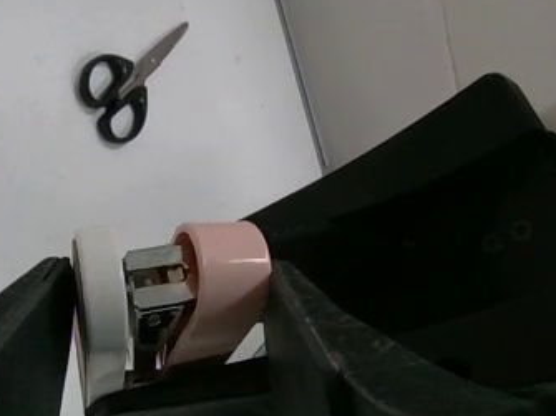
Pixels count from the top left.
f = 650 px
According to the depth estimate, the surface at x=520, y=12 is 0.704 m from the camera.
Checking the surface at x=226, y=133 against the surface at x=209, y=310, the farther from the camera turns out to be the surface at x=226, y=133.
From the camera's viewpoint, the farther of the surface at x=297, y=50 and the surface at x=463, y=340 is the surface at x=297, y=50.
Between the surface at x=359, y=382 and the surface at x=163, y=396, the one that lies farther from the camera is the surface at x=163, y=396.
